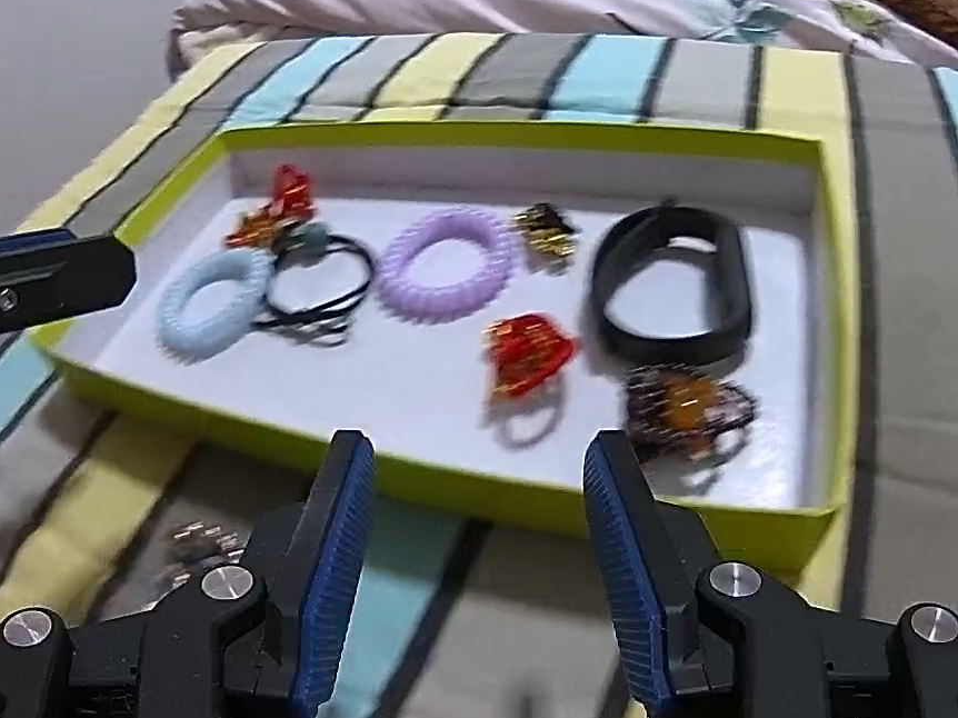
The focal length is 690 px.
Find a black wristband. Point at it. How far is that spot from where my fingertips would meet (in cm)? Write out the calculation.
Where the fingertips would meet: at (480, 469), depth ≈ 12.9 cm
Black wristband: at (642, 233), depth ≈ 23.4 cm
Forward = object depth - fingertip depth = 23.4 - 12.9 = 10.5 cm
Right of the fingertips ≈ 5.8 cm
Down from the fingertips ≈ -5.3 cm
Distance = √(forward² + right² + down²) = √(10.5² + 5.8² + (-5.3)²) = 13.1 cm
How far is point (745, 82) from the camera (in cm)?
32.3
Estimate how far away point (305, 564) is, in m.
0.082
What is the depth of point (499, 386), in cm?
20.2
